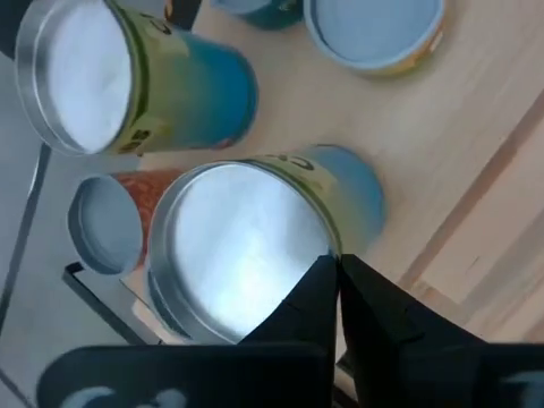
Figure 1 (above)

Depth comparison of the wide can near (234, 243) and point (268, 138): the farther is point (268, 138).
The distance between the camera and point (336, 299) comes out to 8cm.
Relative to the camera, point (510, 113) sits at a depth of 17cm.
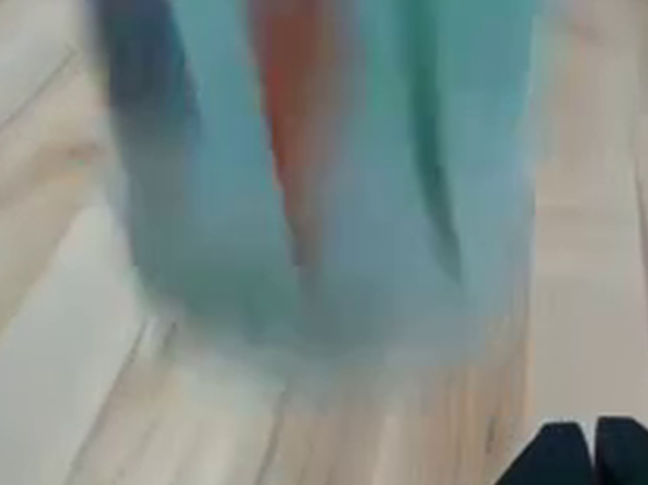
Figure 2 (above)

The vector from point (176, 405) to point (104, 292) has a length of 6cm.
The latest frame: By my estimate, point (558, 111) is 48cm from the camera.
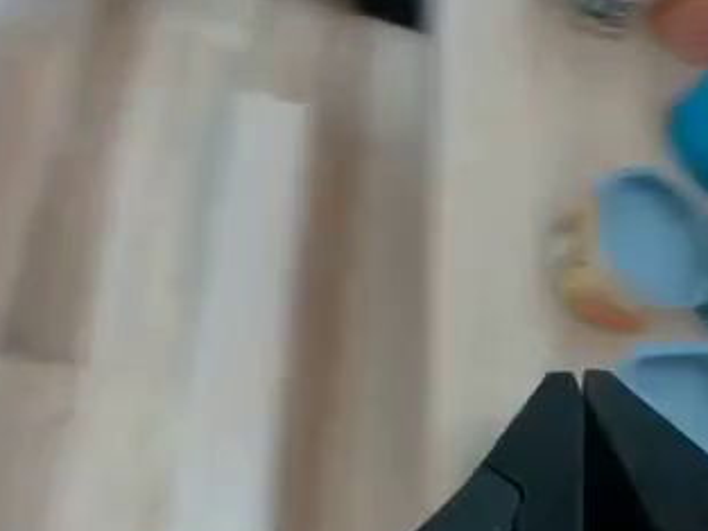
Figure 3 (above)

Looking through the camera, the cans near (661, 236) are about 29cm away.
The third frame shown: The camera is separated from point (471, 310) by 28cm.
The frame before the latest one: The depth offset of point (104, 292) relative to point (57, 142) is -8cm.
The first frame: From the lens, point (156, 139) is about 18cm away.
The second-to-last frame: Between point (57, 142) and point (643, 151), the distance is 25cm.
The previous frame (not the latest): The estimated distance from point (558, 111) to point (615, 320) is 15cm.
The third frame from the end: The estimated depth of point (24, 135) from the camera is 185cm.
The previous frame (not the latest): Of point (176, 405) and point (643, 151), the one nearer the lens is point (176, 405).
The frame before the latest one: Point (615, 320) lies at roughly 35cm from the camera.
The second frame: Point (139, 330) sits 36cm from the camera.
